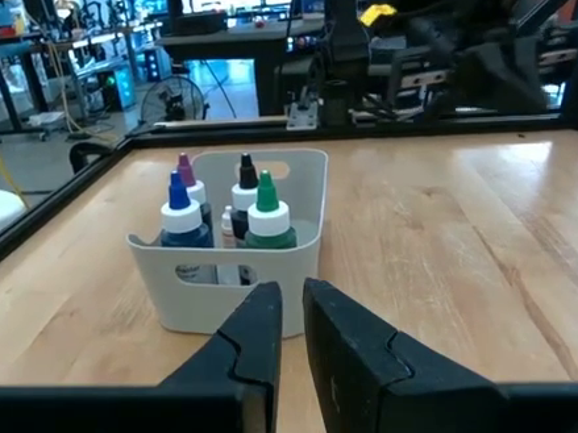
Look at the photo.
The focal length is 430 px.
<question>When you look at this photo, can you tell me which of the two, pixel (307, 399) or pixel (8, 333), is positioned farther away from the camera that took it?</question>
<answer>pixel (8, 333)</answer>
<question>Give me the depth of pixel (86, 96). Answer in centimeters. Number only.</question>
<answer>398.8</answer>
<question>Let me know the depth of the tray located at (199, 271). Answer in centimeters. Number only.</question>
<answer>29.3</answer>
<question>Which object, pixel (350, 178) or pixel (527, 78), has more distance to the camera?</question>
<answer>pixel (350, 178)</answer>
